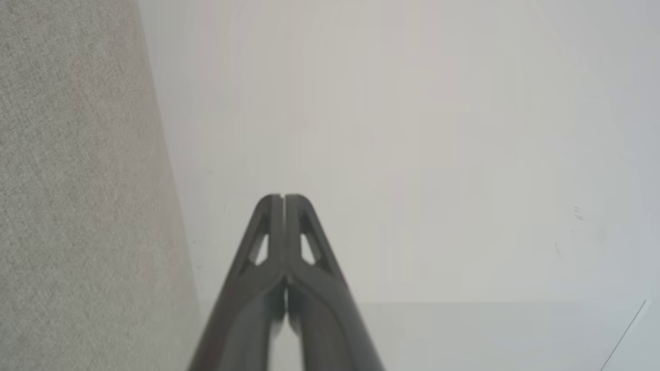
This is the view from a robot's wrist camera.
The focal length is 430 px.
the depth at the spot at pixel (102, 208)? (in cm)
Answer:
The depth is 27.5 centimetres.
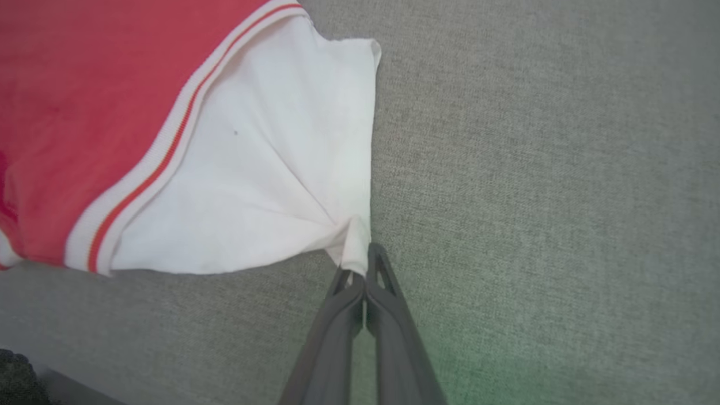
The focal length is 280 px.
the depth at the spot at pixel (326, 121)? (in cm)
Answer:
The depth is 13.1 centimetres.
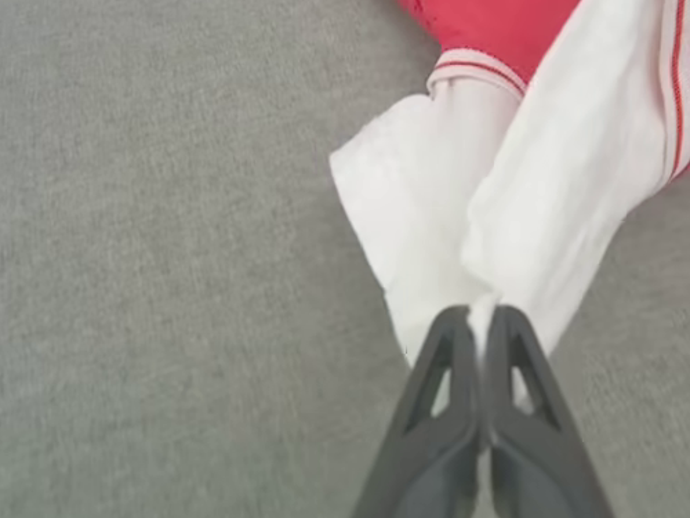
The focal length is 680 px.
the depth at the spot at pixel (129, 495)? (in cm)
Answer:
The depth is 20.2 centimetres.
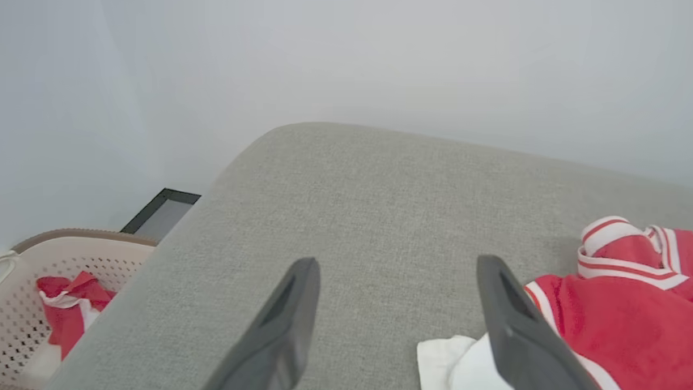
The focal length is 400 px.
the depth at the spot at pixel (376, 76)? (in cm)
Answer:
The depth is 59.2 centimetres.
